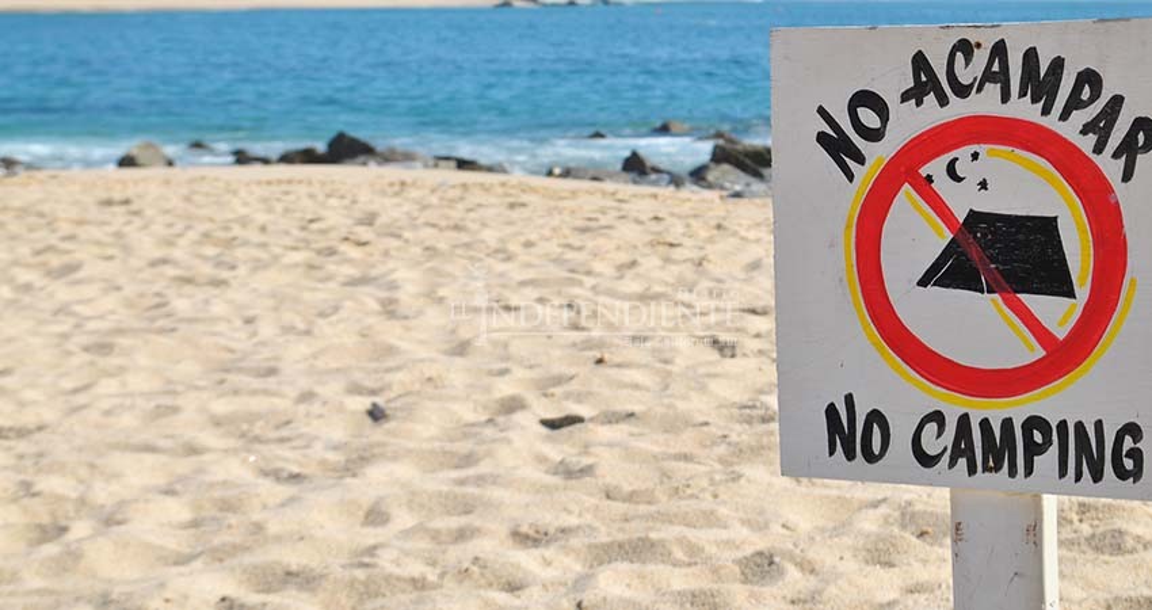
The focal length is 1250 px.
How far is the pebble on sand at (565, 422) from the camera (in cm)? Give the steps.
Edge pixels: (540, 424), (586, 418)
Real size: about 13.2 cm
Size in pixels = sqrt((586 - 540)^2 + (424 - 418)^2) = 46 px
Depth = focal length * real size / size in pixels = 1250 * 13.2 / 46 = 358.7 cm
